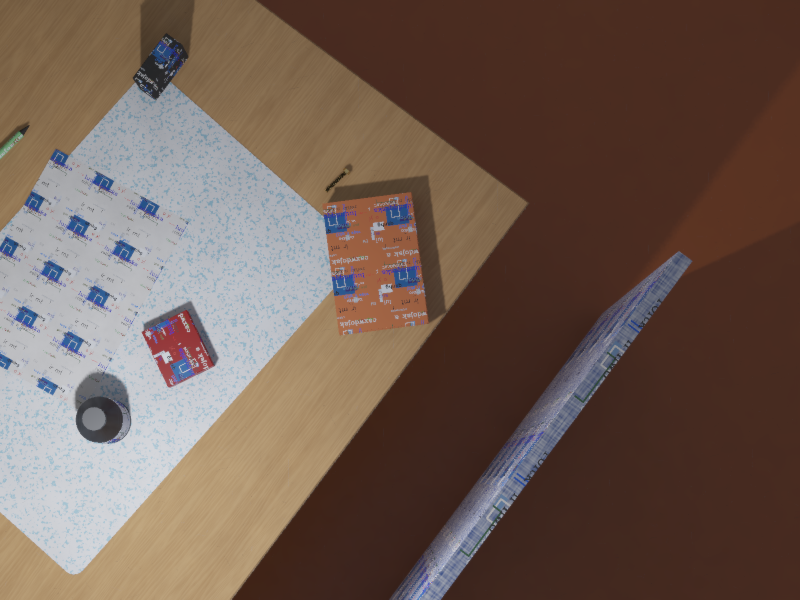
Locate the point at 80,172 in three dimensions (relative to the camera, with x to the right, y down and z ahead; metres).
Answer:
(-0.439, -0.175, 3.021)

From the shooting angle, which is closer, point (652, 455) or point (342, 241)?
point (342, 241)

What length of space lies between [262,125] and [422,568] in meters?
0.69

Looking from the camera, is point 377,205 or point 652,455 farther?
point 652,455

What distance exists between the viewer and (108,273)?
9.876 ft

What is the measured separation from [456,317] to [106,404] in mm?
918

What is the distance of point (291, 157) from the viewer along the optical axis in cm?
302.3

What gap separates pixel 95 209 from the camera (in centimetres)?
301.7

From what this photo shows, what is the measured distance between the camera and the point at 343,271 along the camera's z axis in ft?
9.77

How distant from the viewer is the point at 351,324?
297.3 centimetres

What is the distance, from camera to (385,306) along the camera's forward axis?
297.4 centimetres

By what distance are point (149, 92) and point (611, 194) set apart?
3.251 feet

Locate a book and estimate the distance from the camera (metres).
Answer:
[375, 263], 2.979 metres

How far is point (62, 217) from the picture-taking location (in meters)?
3.02

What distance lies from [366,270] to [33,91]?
0.53m

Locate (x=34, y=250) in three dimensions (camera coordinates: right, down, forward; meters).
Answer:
(-0.500, -0.068, 3.013)

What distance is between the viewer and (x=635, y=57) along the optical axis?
369.1 centimetres
